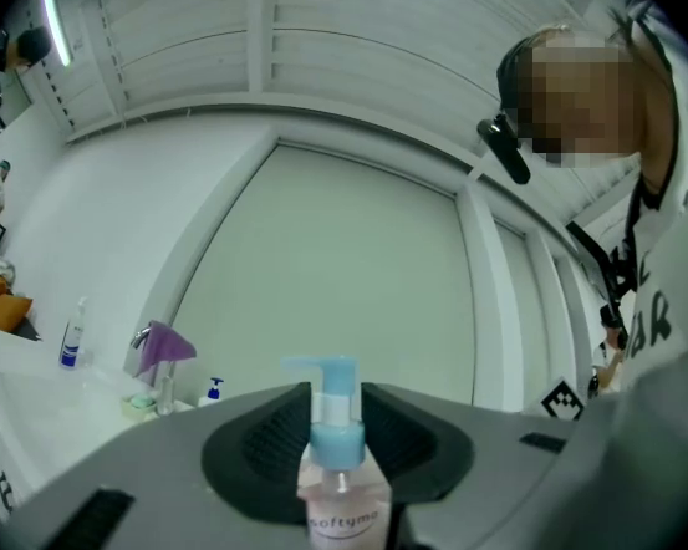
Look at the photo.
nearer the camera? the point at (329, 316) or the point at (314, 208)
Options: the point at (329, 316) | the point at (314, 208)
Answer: the point at (329, 316)
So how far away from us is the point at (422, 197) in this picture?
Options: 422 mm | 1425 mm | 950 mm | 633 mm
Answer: 1425 mm
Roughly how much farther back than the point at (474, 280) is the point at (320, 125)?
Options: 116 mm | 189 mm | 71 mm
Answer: 189 mm
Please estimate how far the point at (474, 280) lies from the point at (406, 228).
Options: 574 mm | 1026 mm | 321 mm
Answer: 574 mm
